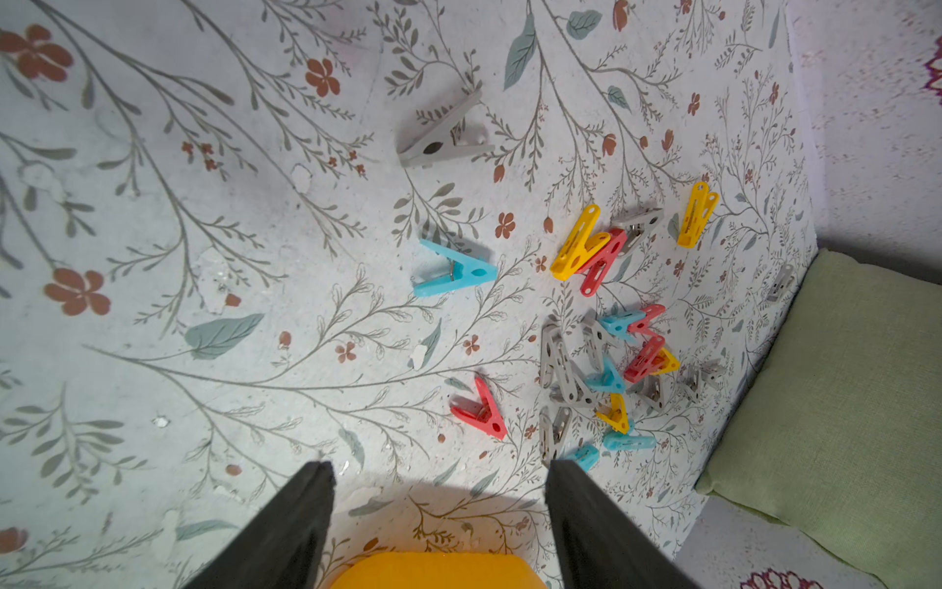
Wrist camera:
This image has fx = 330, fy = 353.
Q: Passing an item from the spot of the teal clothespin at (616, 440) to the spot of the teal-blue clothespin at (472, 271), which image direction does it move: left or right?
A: left
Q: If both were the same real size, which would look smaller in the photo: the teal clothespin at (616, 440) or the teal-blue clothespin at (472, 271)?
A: the teal clothespin
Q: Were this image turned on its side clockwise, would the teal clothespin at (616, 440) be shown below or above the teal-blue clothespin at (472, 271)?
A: below
